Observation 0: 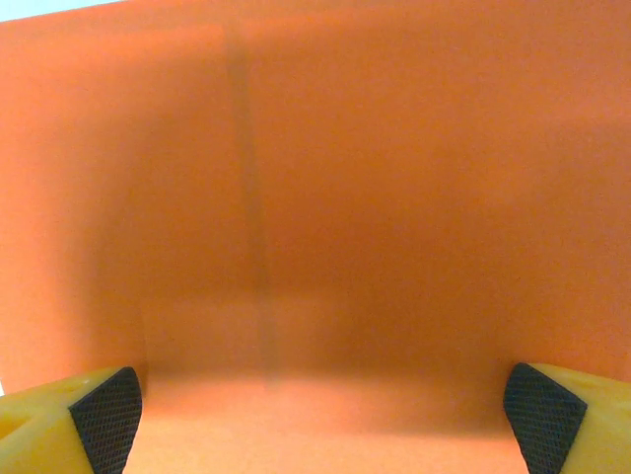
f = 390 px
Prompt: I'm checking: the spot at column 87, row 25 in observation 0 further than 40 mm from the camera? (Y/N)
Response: Y

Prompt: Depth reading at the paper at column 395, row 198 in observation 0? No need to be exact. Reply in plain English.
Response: The estimated depth of the paper at column 395, row 198 in observation 0 from the camera is 85 mm.

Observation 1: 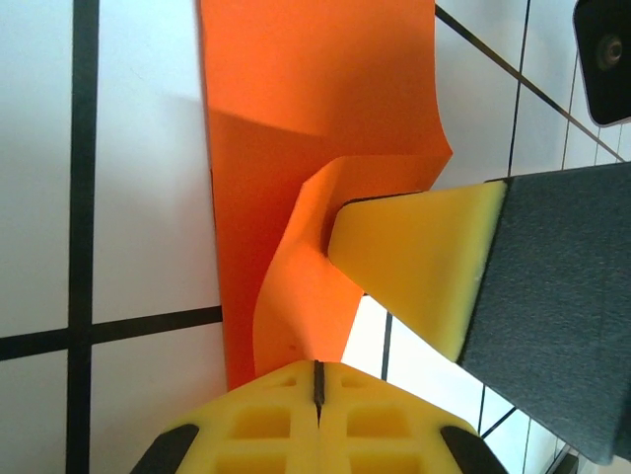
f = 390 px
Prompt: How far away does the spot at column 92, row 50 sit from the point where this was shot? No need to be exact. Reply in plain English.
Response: The photo places the spot at column 92, row 50 at a depth of 67 mm.

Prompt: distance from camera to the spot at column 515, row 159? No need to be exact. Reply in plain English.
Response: The photo places the spot at column 515, row 159 at a depth of 209 mm.

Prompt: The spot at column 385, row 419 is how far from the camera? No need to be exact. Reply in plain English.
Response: Along the camera's viewing axis, the spot at column 385, row 419 is 73 mm out.

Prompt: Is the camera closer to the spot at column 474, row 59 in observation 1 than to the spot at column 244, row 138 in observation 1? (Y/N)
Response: N

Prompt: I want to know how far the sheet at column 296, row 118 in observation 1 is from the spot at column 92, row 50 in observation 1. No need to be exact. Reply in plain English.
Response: The distance separating the sheet at column 296, row 118 in observation 1 and the spot at column 92, row 50 in observation 1 is roughly 48 mm.

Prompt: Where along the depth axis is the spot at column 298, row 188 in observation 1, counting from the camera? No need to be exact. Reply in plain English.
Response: From the lens, the spot at column 298, row 188 in observation 1 is about 104 mm away.

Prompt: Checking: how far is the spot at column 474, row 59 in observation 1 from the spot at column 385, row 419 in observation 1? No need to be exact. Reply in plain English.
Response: The estimated distance from the spot at column 385, row 419 in observation 1 to the spot at column 474, row 59 in observation 1 is 154 mm.

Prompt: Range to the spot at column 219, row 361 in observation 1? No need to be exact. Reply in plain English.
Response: From where the picture was taken, the spot at column 219, row 361 in observation 1 is about 94 mm away.

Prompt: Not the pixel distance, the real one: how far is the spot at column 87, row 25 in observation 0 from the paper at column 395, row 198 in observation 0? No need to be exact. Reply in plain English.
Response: The straight-line distance between the spot at column 87, row 25 in observation 0 and the paper at column 395, row 198 in observation 0 is 75 mm.

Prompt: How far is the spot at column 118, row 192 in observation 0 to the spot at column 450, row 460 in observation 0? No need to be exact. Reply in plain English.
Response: Measured in 3D, the distance from the spot at column 118, row 192 in observation 0 to the spot at column 450, row 460 in observation 0 is 104 mm.

